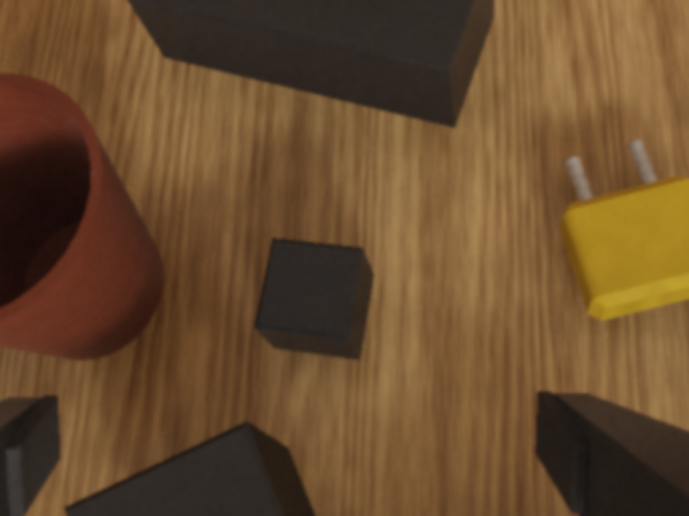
The distance from the camera to the cup located at (1, 224) is 0.286 metres.
The picture puts the cube located at (315, 299) at a depth of 0.259 metres.
In this image, the depth of the charger located at (639, 242) is roughly 0.257 metres.
